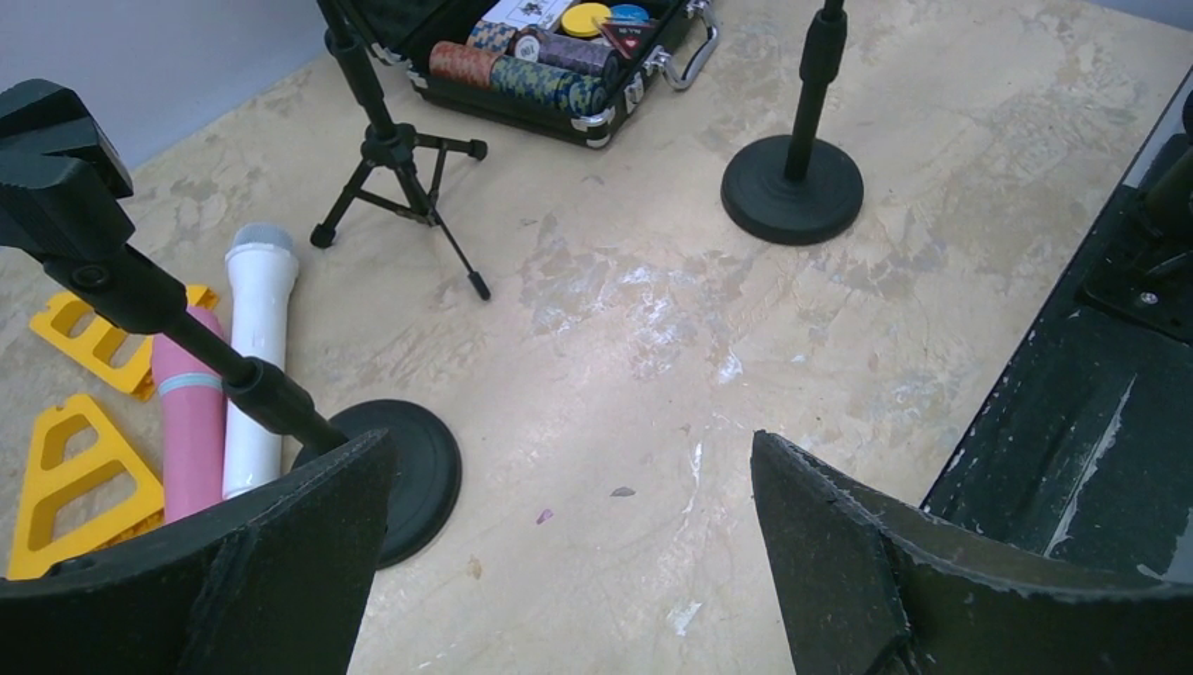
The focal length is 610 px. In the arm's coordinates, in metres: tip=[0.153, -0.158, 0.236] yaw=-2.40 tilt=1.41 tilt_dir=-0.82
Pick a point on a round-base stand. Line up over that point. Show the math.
Round-base stand: pixel (424, 491)
Spot straight below the gripper: (628, 603)
Error right in the picture ≈ -0.122 m
Error up in the picture ≈ 0.063 m
Picture right, in the arm's axes = (cos(yaw), sin(yaw)) = (cos(-2.40), sin(-2.40)) = (-0.737, -0.675)
Picture up, in the arm's axes = (-sin(yaw), cos(yaw)) = (0.675, -0.737)
Move = error right × picture right + error up × picture up = -0.122 × (-0.737, -0.675) + 0.063 × (0.675, -0.737) = (0.132, 0.036) m
Goal = tip + move = (0.153, -0.158) + (0.132, 0.036) = (0.285, -0.122) m
Distance to move = √(0.132² + 0.036²) = 0.137 m
Lined up before the move (within 0.02 m)? 0.137 ≥ 0.02, so no
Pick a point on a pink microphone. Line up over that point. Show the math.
Pink microphone: pixel (187, 387)
Spot straight below the gripper: (628, 603)
Error right in the picture ≈ -0.284 m
Error up in the picture ≈ 0.128 m
Picture right, in the arm's axes = (cos(yaw), sin(yaw)) = (cos(-2.40), sin(-2.40)) = (-0.737, -0.675)
Picture up, in the arm's axes = (-sin(yaw), cos(yaw)) = (0.675, -0.737)
Move = error right × picture right + error up × picture up = -0.284 × (-0.737, -0.675) + 0.128 × (0.675, -0.737) = (0.296, 0.097) m
Goal = tip + move = (0.153, -0.158) + (0.296, 0.097) = (0.449, -0.061) m
Distance to move = √(0.296² + 0.097²) = 0.311 m
Lined up before the move (within 0.02 m)? 0.311 ≥ 0.02, so no
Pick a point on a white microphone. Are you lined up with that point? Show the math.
White microphone: pixel (262, 263)
Spot straight below the gripper: (628, 603)
Error right in the picture ≈ -0.260 m
Error up in the picture ≈ 0.227 m
Picture right, in the arm's axes = (cos(yaw), sin(yaw)) = (cos(-2.40), sin(-2.40)) = (-0.737, -0.675)
Picture up, in the arm's axes = (-sin(yaw), cos(yaw)) = (0.675, -0.737)
Move = error right × picture right + error up × picture up = -0.260 × (-0.737, -0.675) + 0.227 × (0.675, -0.737) = (0.345, 0.008) m
Goal = tip + move = (0.153, -0.158) + (0.345, 0.008) = (0.498, -0.150) m
Distance to move = √(0.345² + 0.008²) = 0.345 m
Lined up (within 0.02 m)? 0.345 ≥ 0.02, so no
